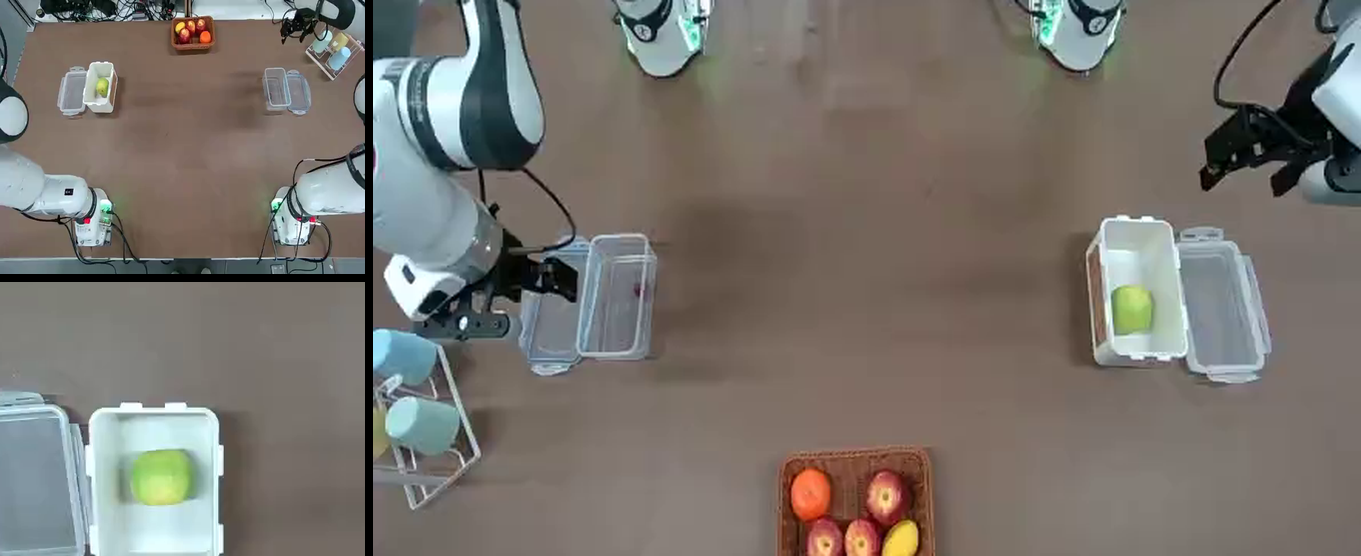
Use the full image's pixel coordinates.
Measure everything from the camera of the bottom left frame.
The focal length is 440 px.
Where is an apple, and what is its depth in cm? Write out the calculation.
Position in the image: (161, 477)
Endpoints: (132, 477), (195, 477)
Span in the image = 195 - 132 = 63 px
Actual span: about 7.7 cm
Depth = focal length * actual span / span in the image = 440 * 7.7 / 63 = 53.8 cm
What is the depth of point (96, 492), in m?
0.518
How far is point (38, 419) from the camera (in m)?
0.601
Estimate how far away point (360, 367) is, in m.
0.606
